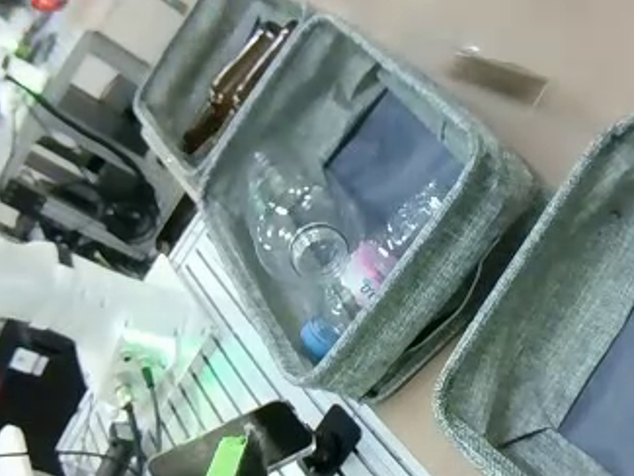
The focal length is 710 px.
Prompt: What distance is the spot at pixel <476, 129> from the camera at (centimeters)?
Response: 44.5 cm

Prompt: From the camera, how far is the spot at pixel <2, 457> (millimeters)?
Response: 1092 mm

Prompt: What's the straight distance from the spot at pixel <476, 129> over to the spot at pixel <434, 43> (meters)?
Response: 0.246 m

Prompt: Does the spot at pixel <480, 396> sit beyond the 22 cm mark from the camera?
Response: Yes

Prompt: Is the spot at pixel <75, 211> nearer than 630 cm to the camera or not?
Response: Yes

